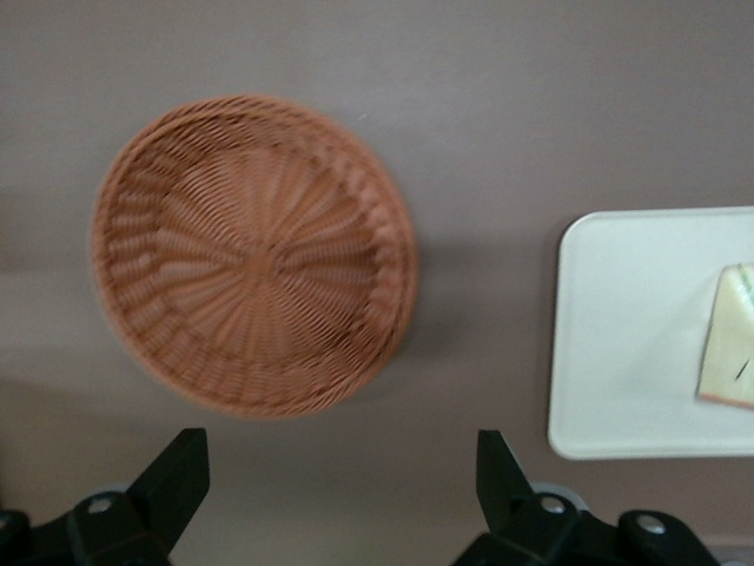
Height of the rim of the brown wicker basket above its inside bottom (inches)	1.7
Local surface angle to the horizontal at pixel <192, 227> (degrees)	1
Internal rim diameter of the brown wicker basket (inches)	10.9
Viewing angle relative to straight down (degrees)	15
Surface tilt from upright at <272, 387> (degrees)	42
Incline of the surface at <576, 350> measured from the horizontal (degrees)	1
